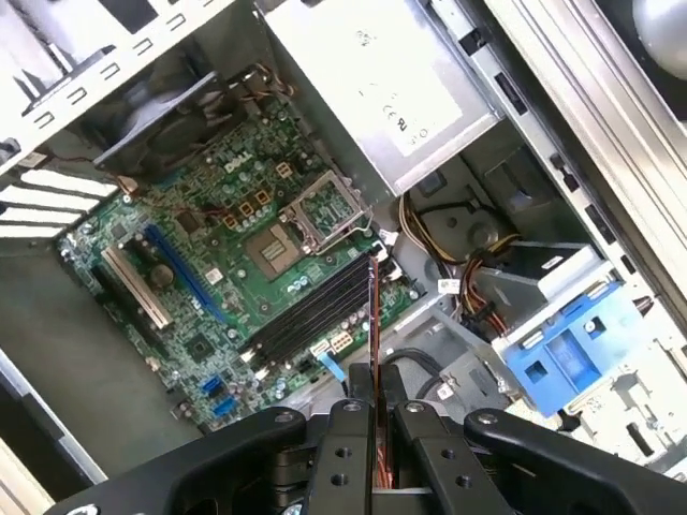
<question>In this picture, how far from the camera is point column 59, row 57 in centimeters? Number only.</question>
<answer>36.5</answer>
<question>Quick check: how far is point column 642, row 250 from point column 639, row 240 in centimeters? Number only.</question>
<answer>0.6</answer>
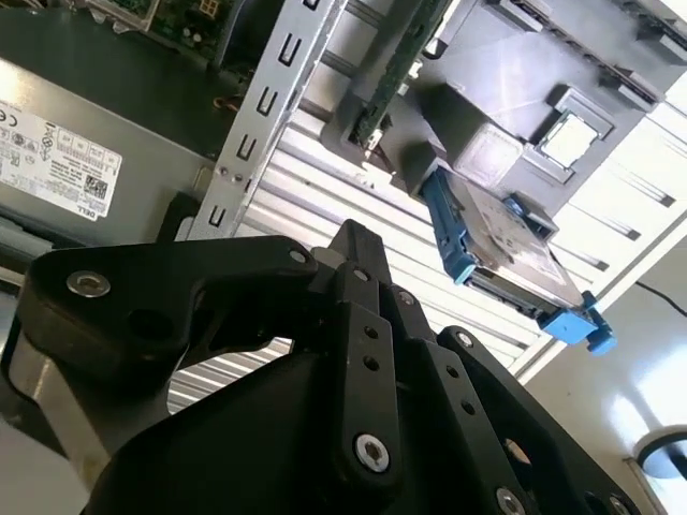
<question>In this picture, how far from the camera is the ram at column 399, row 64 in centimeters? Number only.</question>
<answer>26.8</answer>
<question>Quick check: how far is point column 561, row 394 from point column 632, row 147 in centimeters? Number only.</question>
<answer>164.3</answer>
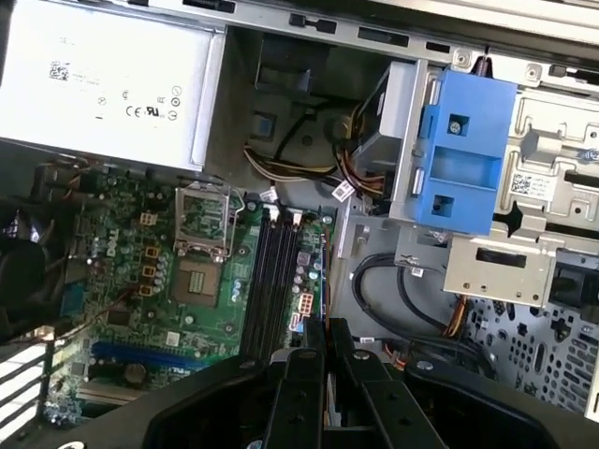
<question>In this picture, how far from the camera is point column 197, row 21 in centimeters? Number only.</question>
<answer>19.5</answer>
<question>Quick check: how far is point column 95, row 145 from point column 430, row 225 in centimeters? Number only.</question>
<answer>18.7</answer>
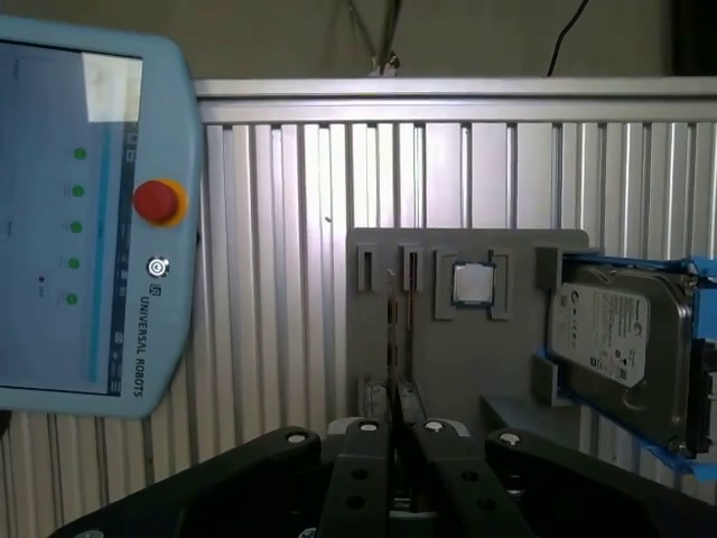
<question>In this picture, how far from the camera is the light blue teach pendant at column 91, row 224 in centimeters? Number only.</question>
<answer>33.6</answer>
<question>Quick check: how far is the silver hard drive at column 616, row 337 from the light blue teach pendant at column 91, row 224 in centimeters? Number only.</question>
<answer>38.4</answer>
